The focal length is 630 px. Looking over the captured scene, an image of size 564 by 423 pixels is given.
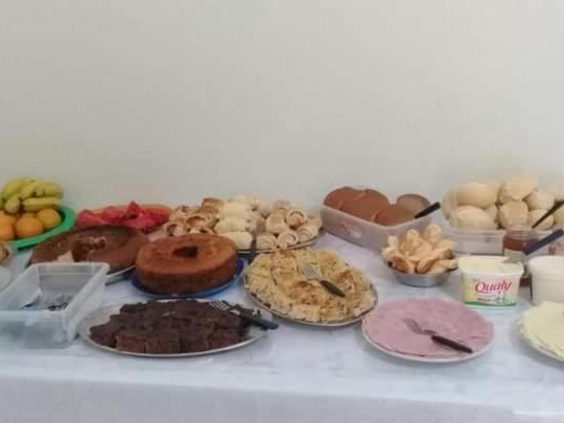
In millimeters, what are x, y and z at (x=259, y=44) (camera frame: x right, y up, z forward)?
(-49, 365, 1368)

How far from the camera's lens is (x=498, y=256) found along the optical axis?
3.68ft

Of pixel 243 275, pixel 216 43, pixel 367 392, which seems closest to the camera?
pixel 367 392

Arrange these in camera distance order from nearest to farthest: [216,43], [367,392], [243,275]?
[367,392] → [243,275] → [216,43]

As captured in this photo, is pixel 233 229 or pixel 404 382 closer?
pixel 404 382

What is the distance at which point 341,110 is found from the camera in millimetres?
1383

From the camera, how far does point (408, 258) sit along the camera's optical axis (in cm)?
109

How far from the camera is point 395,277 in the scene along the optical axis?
1.14 metres

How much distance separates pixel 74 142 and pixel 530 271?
105cm

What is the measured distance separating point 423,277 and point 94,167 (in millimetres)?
845

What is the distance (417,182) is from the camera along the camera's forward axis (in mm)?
1410

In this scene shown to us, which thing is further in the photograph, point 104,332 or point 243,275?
point 243,275

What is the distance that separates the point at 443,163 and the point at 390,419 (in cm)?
71

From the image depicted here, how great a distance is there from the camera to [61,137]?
58.8 inches

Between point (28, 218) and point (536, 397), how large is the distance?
1.07 metres

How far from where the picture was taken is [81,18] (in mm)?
1405

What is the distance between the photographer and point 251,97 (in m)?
1.41

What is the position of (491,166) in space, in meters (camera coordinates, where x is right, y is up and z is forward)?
(0.46, 0.10, 1.37)

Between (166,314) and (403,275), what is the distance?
41 cm

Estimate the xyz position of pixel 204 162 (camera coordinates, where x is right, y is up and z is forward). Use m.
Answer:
(-0.18, 0.12, 1.47)

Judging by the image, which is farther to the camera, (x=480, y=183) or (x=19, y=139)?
(x=19, y=139)

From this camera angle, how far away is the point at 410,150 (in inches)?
54.7

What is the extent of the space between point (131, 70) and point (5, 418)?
809 millimetres
